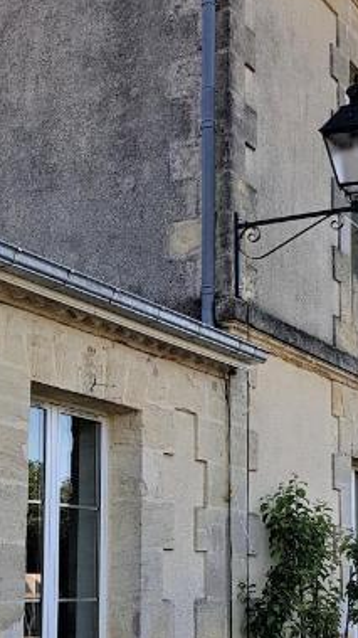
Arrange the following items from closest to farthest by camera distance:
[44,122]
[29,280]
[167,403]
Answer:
[29,280]
[167,403]
[44,122]

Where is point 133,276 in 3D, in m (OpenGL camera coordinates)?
(-0.27, 0.24, -6.94)

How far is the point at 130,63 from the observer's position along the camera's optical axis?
738 centimetres

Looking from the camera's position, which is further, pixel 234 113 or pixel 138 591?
pixel 234 113

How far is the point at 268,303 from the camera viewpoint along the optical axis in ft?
23.5

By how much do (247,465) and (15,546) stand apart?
7.23 feet

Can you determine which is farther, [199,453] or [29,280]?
[199,453]

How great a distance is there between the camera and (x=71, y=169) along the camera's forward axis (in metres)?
7.44

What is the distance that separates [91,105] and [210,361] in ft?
6.64

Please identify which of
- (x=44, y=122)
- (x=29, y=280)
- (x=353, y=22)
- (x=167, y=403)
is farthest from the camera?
(x=353, y=22)

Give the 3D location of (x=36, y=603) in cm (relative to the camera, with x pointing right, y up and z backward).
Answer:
(-66, -131, -522)

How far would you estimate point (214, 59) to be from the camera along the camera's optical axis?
708 cm

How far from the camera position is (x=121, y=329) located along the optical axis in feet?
18.3

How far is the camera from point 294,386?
24.4ft

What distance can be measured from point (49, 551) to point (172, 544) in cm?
82

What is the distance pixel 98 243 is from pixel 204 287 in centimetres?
85

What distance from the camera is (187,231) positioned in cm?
683

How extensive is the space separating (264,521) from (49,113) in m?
2.97

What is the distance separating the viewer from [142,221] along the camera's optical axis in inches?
277

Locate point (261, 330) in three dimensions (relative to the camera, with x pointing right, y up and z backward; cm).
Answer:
(49, -7, -685)

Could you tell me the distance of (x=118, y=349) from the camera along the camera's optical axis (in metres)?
5.67

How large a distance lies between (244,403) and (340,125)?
165 cm
